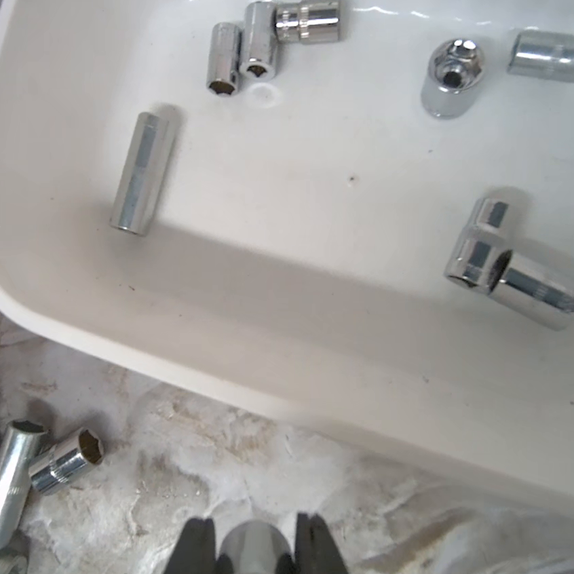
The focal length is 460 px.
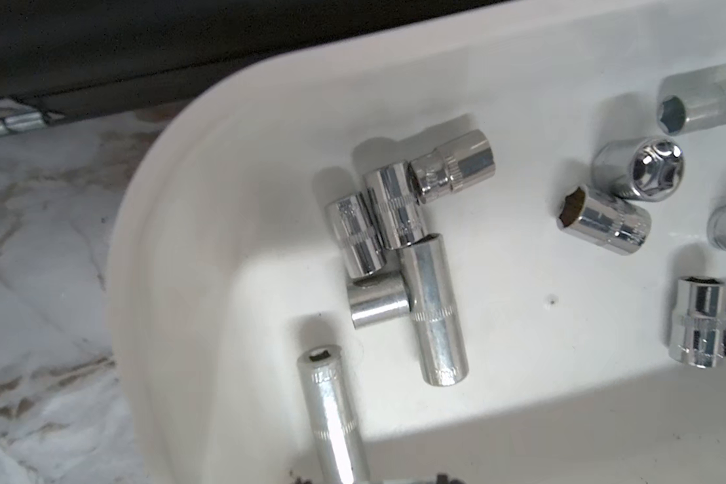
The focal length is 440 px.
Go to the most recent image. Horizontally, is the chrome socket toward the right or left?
right

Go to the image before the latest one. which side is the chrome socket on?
right

